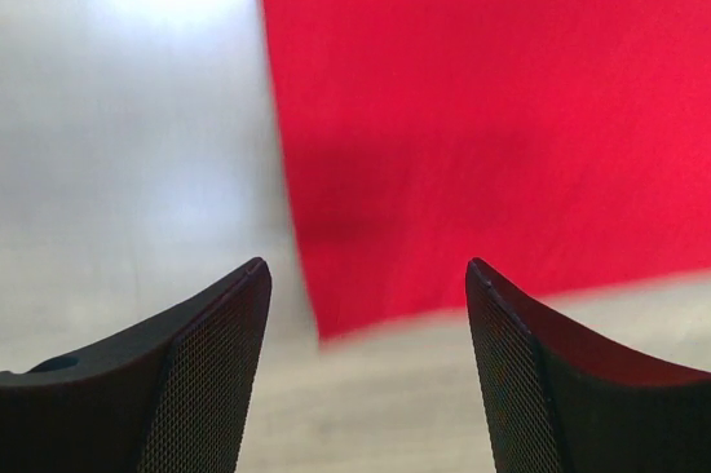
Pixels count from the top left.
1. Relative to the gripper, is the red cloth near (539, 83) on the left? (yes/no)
No.
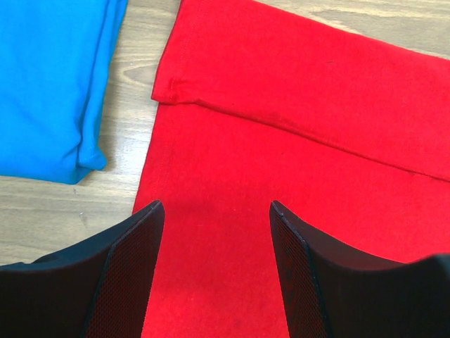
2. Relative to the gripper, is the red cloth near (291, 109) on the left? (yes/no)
No.
